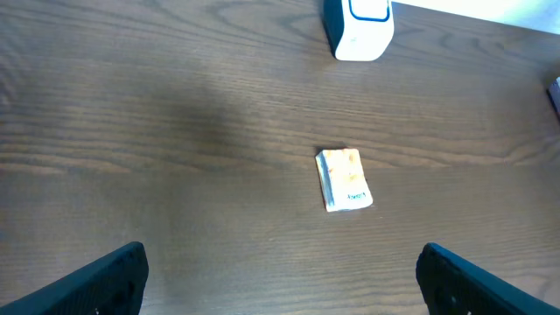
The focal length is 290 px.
Operator: Report the depth value at the point at (178, 134).
Options: 59 millimeters | 334 millimeters | 105 millimeters | 188 millimeters
Robot: 334 millimeters
Operator: Which one is less deep in the scene, the point at (94, 227) or the point at (247, 152)?
Options: the point at (94, 227) | the point at (247, 152)
Robot: the point at (94, 227)
Operator: Report the depth value at the point at (225, 296).
Options: 193 millimeters | 286 millimeters
Robot: 286 millimeters
Operator: Range to the point at (220, 282)?
Options: 515 millimeters | 91 millimeters | 289 millimeters | 163 millimeters
Robot: 289 millimeters
